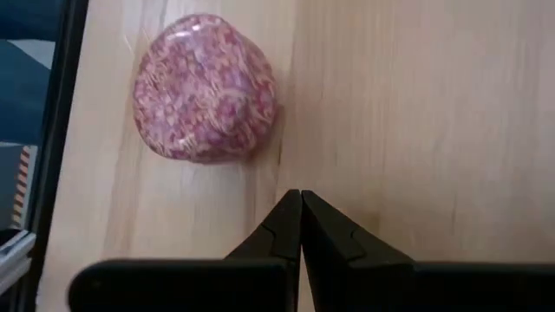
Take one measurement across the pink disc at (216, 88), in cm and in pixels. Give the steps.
Physical size ~ 6.1 cm
Edge pixels: (134, 88), (274, 88)
Apparent size = 274 - 134 = 140 px
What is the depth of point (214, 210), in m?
0.150
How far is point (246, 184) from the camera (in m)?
0.143
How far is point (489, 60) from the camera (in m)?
0.106
